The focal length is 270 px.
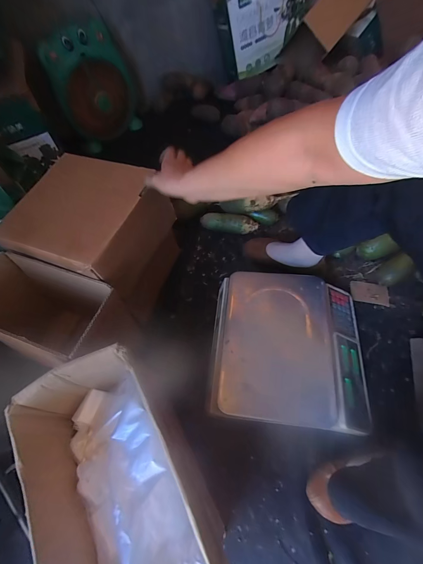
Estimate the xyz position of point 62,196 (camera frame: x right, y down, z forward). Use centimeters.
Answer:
(-30.9, -17.7, 56.6)

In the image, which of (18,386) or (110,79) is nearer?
(18,386)

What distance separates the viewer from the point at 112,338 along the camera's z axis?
0.61m

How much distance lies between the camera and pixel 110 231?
49.5 centimetres

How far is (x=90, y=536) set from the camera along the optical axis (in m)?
0.39

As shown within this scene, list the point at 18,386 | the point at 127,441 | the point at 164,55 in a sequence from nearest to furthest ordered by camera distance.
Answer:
the point at 127,441 → the point at 18,386 → the point at 164,55

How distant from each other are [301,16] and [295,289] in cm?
128.7

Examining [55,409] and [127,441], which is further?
[55,409]

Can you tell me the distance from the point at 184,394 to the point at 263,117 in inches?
39.96

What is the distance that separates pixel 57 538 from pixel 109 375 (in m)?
0.22

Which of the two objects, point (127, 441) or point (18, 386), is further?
point (18, 386)

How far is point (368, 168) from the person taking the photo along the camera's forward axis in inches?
9.64

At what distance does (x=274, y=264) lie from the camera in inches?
30.37

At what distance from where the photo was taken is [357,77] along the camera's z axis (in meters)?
0.94

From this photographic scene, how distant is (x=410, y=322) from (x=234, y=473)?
548mm

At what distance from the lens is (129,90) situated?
3.558ft

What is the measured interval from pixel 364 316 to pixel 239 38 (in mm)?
1188

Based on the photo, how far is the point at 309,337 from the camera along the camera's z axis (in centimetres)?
57.4

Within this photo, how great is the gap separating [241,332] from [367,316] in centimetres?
35.1

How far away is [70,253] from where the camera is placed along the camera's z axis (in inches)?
18.88

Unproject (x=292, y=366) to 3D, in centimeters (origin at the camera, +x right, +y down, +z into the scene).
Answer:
(16.7, 17.6, 55.4)

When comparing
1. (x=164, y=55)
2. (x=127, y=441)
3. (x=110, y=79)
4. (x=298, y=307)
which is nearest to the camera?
(x=127, y=441)

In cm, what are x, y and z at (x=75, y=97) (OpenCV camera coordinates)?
(-49.0, -66.2, 99.1)
